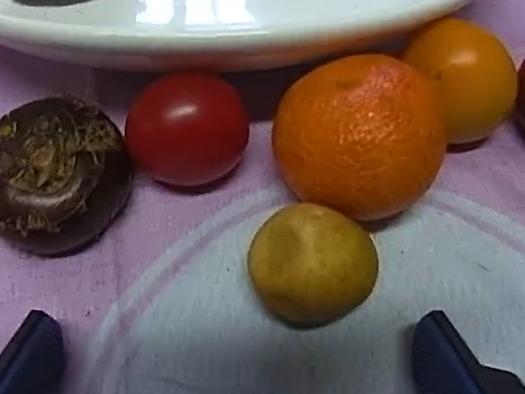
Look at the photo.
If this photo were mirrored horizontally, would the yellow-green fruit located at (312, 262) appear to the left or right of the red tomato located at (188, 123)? Left
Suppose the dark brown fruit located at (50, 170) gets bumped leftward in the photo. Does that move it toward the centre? No
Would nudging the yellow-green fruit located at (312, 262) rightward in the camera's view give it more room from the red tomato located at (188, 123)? Yes
